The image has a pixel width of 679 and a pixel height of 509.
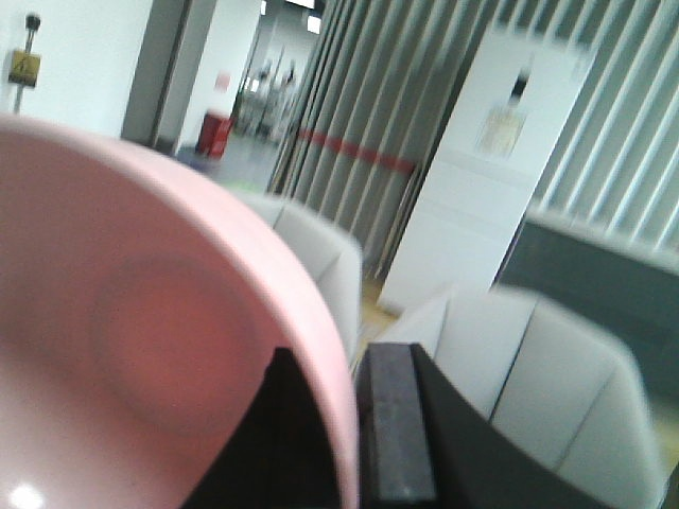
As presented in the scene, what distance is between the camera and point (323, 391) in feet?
0.28

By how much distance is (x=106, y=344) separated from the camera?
149 mm

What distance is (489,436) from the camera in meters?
0.08

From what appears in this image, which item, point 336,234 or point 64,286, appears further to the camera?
point 336,234

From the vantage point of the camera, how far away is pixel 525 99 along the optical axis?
278.5cm

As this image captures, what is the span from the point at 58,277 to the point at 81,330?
1.7cm

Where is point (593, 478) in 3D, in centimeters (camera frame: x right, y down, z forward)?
(39.1, 36.0, 80.2)

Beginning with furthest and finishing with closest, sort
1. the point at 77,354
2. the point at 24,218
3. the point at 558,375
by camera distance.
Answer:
the point at 558,375
the point at 77,354
the point at 24,218

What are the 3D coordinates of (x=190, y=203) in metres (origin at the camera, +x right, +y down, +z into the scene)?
(-0.025, -0.007, 0.089)

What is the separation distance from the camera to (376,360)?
10.6 cm

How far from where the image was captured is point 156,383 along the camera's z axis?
0.15 m

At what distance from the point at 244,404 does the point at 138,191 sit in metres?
0.07

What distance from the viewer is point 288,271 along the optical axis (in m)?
0.10

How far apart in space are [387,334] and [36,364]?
762 millimetres

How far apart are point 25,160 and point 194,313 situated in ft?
0.18

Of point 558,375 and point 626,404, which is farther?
point 558,375

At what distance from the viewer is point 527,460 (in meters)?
0.07

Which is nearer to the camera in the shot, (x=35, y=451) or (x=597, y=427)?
(x=35, y=451)

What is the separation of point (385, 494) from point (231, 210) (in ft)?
0.19

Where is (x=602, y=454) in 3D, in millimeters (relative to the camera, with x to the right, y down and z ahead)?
(404, 323, 803)

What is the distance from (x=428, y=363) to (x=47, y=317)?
0.11m

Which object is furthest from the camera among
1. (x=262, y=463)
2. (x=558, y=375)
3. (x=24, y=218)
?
(x=558, y=375)

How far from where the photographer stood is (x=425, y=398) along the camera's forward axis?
0.302 feet
